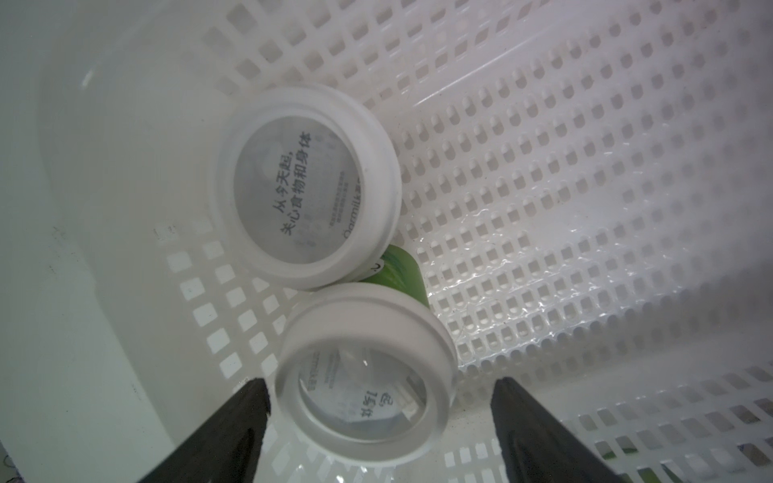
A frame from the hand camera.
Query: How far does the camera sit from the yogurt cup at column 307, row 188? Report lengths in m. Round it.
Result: 0.09 metres, roughly.
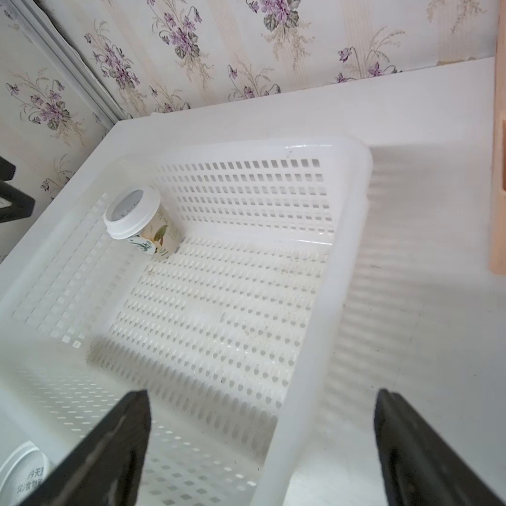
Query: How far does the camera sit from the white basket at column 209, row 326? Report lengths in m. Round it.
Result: 0.34 metres, roughly.
